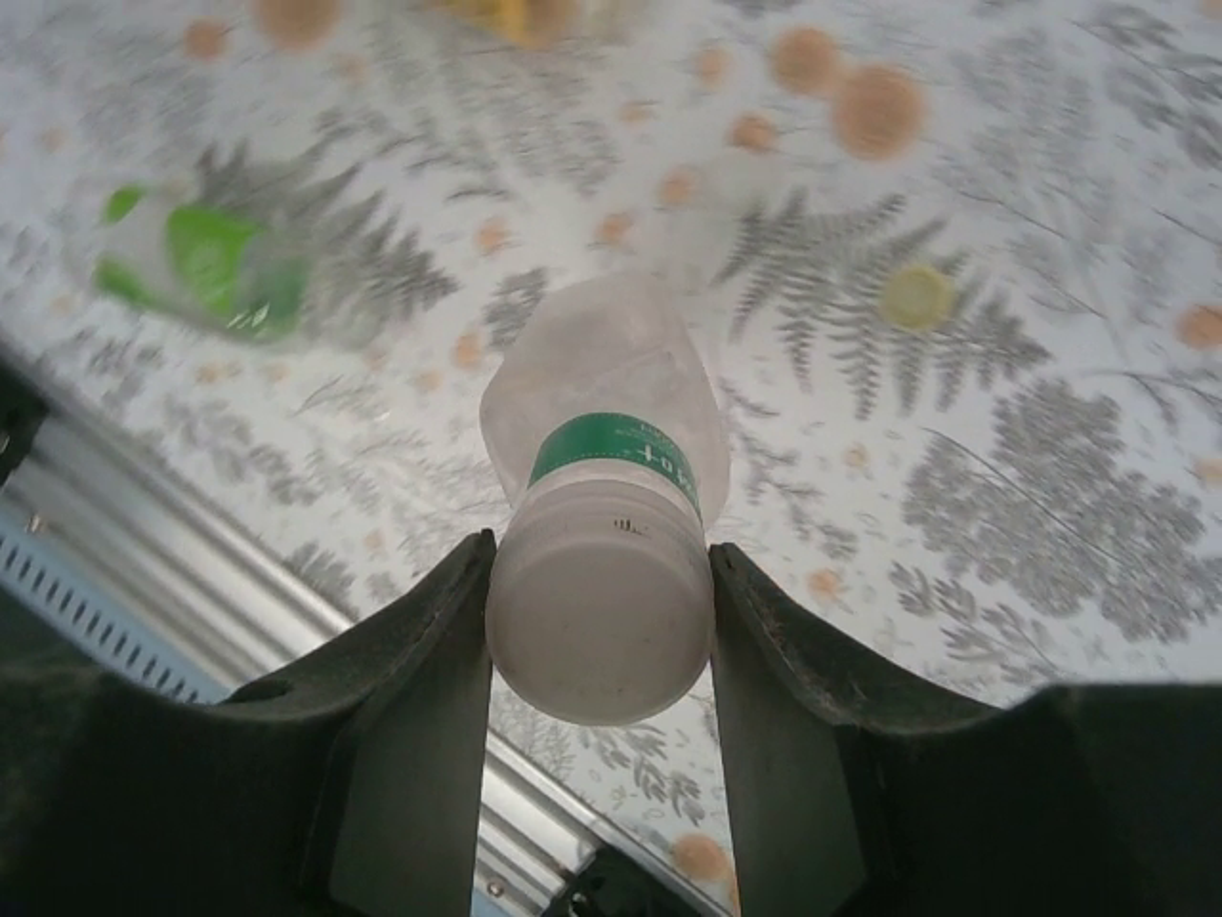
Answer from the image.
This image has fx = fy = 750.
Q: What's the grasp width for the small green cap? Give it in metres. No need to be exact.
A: 0.03 m.
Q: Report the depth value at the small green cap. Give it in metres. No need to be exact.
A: 0.35 m.
